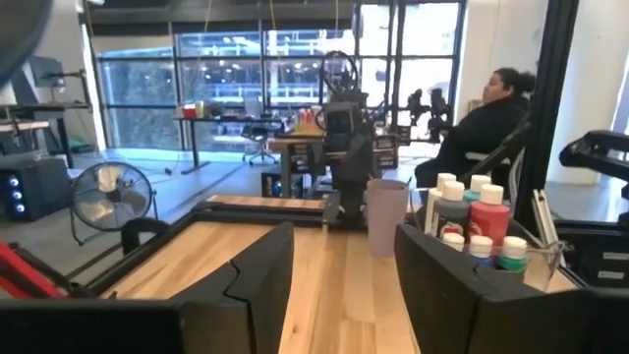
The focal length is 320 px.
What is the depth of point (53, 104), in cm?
358.6
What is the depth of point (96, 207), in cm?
259.0
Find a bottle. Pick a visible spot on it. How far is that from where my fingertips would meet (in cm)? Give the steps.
Where the fingertips would meet: at (346, 235), depth ≈ 11.0 cm
Bottle: at (489, 215), depth ≈ 42.7 cm
Forward = object depth − fingertip depth = 42.7 − 11.0 = 31.7 cm
Right of the fingertips ≈ 22.4 cm
Down from the fingertips ≈ 3.0 cm
Distance = √(forward² + right² + down²) = √(31.7² + 22.4² + 3.0²) = 38.9 cm
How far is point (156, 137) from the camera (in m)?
5.008
